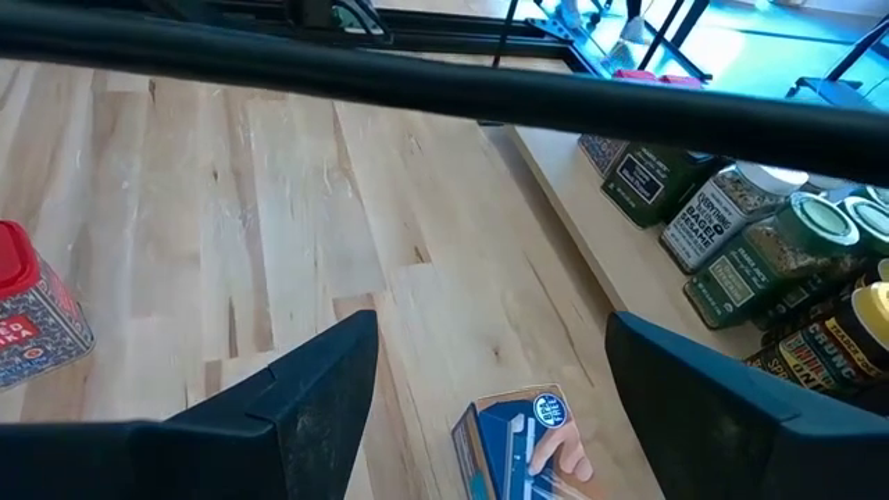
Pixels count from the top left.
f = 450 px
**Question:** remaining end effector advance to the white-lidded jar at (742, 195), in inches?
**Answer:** about 8.6 in

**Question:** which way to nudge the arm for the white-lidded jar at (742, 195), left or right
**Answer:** right

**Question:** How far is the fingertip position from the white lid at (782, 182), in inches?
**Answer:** about 11.5 in

